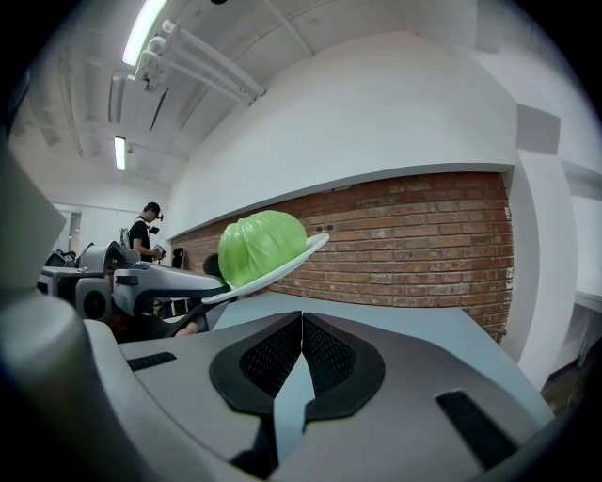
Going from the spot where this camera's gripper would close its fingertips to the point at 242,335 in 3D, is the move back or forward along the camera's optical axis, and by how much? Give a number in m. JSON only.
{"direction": "back", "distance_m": 0.038}

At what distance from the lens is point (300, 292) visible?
89.7 centimetres

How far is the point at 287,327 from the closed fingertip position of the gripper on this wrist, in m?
0.021

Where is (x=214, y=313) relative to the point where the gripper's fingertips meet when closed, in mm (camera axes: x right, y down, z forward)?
(-86, 23, 21)

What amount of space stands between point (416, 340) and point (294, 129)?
1138 mm

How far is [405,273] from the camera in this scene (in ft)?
1.960

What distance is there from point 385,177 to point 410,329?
2.242 feet

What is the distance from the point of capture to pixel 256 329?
3.04 inches

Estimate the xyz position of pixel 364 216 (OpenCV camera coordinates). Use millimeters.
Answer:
(331, -138, 719)

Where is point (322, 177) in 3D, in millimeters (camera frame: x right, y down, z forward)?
(103, -342, 711)

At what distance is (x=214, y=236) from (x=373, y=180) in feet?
5.497

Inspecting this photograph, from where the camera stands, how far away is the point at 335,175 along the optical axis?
675 millimetres

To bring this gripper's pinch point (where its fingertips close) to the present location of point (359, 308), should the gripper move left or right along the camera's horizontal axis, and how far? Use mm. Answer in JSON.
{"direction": "right", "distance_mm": 298}

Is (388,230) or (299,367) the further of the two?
(388,230)

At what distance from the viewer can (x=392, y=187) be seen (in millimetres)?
642

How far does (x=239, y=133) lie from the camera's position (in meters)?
1.210

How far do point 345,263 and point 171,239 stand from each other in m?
3.911

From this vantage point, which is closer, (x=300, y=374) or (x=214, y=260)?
(x=300, y=374)

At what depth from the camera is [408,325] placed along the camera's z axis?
1.412ft

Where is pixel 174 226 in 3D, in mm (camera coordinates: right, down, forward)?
(-2650, -318, 2333)

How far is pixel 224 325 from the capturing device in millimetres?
499

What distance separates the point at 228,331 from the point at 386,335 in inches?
3.66

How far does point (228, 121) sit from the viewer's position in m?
1.420

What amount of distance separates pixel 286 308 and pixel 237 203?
893 mm

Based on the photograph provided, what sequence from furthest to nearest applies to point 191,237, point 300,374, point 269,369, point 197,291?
point 191,237, point 300,374, point 197,291, point 269,369

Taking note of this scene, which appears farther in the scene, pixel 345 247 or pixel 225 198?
pixel 225 198

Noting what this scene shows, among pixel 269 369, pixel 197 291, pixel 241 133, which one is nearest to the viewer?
pixel 269 369
